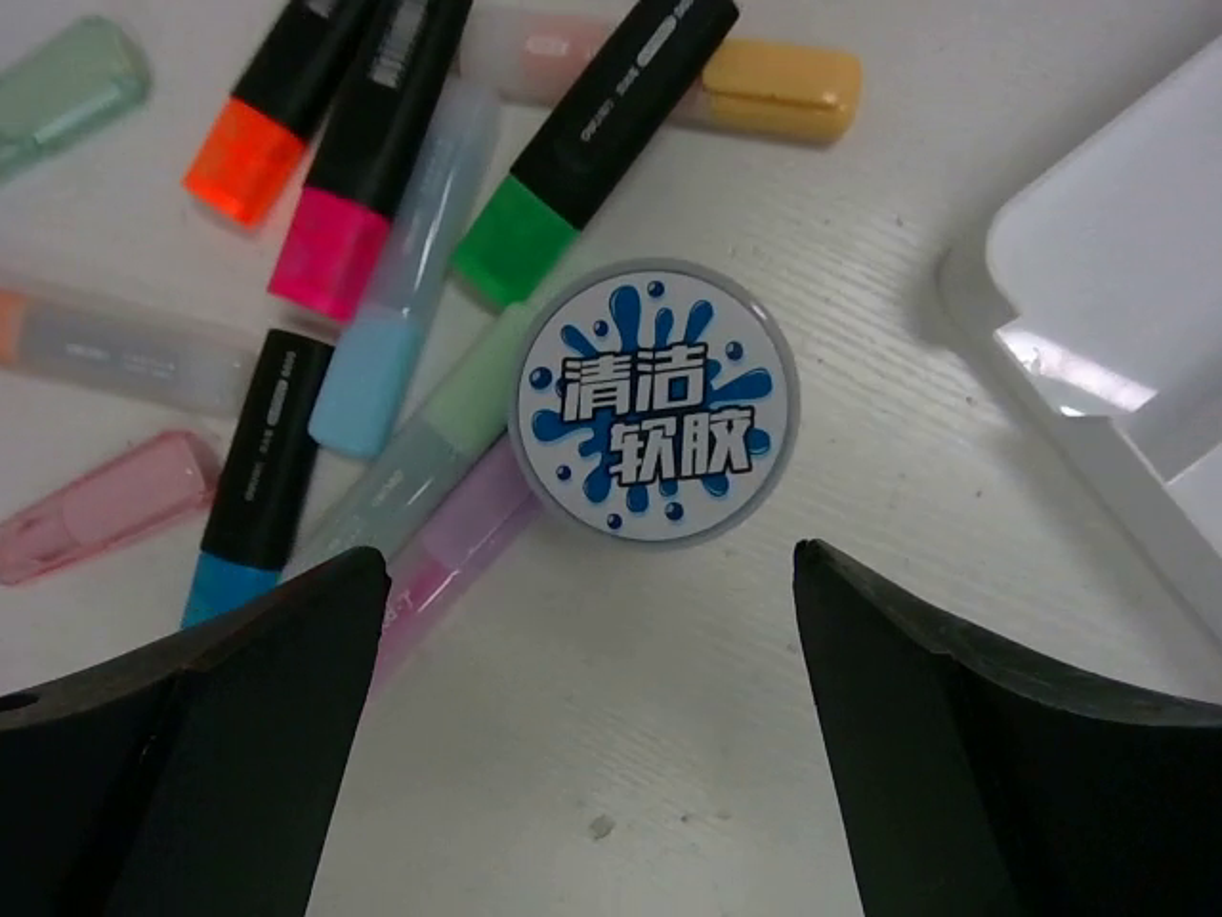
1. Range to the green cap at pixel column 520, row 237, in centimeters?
approx. 21.7 cm
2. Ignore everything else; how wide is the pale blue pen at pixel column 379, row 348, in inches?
approx. 0.8 in
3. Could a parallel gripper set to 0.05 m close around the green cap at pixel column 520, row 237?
yes
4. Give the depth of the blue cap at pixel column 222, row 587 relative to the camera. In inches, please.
approx. 9.0 in
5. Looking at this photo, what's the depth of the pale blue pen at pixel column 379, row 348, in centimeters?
approx. 22.3 cm
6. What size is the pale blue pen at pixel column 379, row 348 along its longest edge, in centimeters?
approx. 11.8 cm
